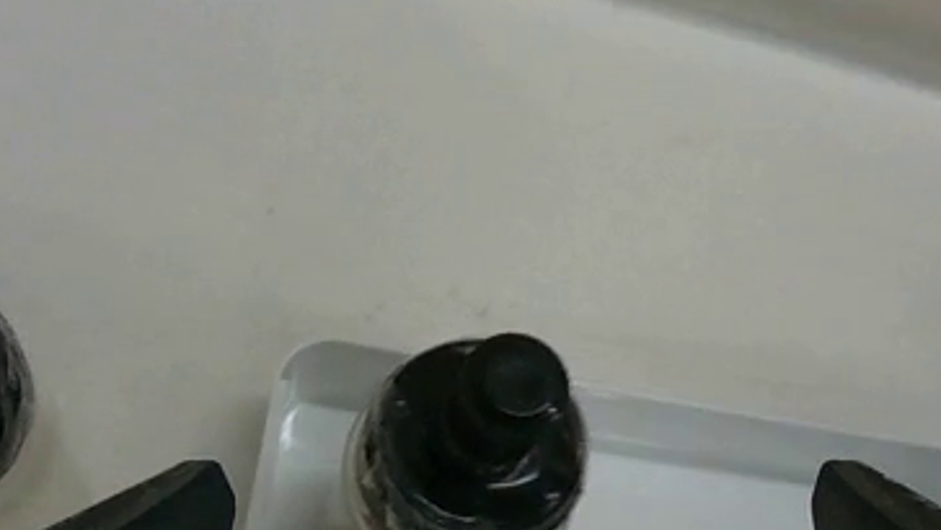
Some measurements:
- fingertip approach distance the black-capped condiment bottle at (461, 489) (mm): 50
- required lateral move for the black-capped condiment bottle at (461, 489): left
